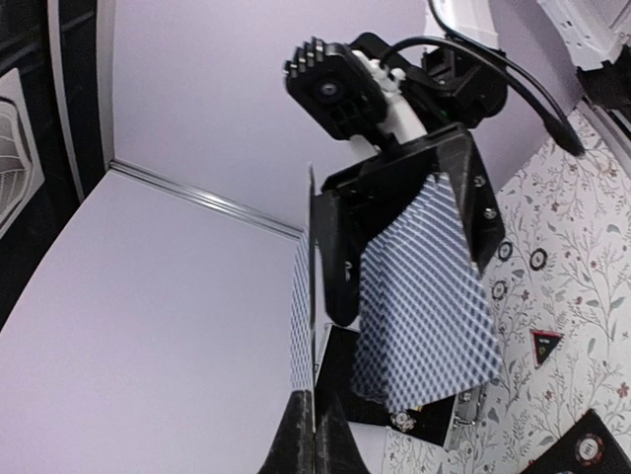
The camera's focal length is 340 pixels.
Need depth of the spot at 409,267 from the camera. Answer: 0.142 m.
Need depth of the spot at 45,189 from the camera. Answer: 2.152 m.
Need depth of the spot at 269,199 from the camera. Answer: 0.897 m.
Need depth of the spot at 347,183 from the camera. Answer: 0.208 m.
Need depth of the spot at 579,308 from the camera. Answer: 0.370 m.
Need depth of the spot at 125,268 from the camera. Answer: 0.730 m.
